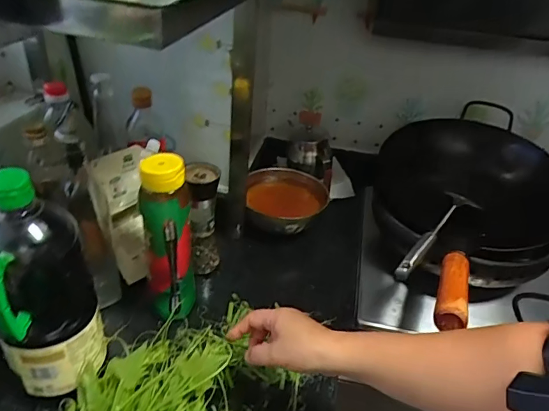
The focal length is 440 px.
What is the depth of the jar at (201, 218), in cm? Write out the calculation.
Endpoints: (203, 162), (203, 276)
Real span ≈ 18.1 cm
Span in pixels = 276 - 162 = 114 px
Depth = focal length × real span / span in pixels = 440 × 18.1 / 114 = 69.9 cm
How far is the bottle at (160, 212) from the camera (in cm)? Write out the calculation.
Endpoints: (166, 152), (177, 319)
Real span ≈ 22.8 cm
Span in pixels = √((177 - 166)² + (319 - 152)²) = 167 px
Depth = focal length × real span / span in pixels = 440 × 22.8 / 167 = 60.1 cm
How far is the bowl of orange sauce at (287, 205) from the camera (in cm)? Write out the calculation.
Endpoints: (245, 201), (329, 201)
Real span ≈ 16.3 cm
Span in pixels = 329 - 245 = 84 px
Depth = focal length × real span / span in pixels = 440 × 16.3 / 84 = 85.4 cm
